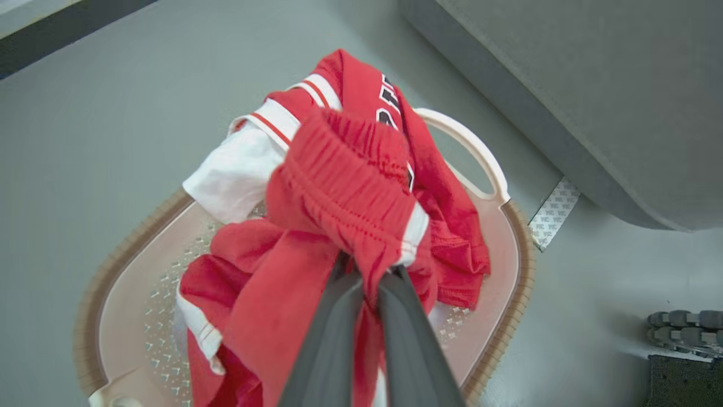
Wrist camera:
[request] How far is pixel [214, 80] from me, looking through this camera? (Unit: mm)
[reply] 370 mm
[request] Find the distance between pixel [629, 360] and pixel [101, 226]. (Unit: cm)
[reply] 71.6 cm
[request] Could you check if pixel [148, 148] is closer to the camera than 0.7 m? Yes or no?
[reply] yes
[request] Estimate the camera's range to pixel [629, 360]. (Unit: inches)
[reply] 14.7 in
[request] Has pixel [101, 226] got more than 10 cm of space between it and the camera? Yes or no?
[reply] yes
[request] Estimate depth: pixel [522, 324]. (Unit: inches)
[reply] 14.3 in
